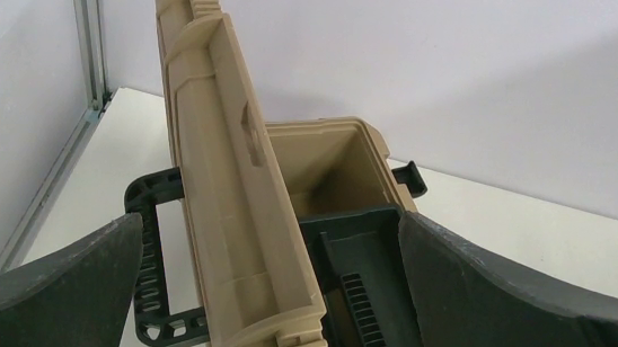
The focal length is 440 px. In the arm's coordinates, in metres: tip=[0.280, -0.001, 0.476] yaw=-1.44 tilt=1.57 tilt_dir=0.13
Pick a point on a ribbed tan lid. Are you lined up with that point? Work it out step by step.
Ribbed tan lid: at (238, 237)
Where the gripper would land, going straight down: (238, 306)
Gap right in the picture ≈ -0.001 m
Gap up in the picture ≈ 0.036 m
Picture right, in the arm's axes = (cos(yaw), sin(yaw)) = (cos(-1.44), sin(-1.44)) = (0.130, -0.991)
Picture up, in the arm's axes = (-sin(yaw), cos(yaw)) = (0.991, 0.130)
Move = gap right · picture right + gap up · picture up = -0.001 · (0.130, -0.991) + 0.036 · (0.991, 0.130) = (0.036, 0.006) m
Goal = tip + move = (0.280, -0.001) + (0.036, 0.006) = (0.316, 0.005) m
Length of the move = √(0.036² + 0.006²) = 0.036 m
Lined up (within 0.02 m)? 0.036 ≥ 0.02, so no
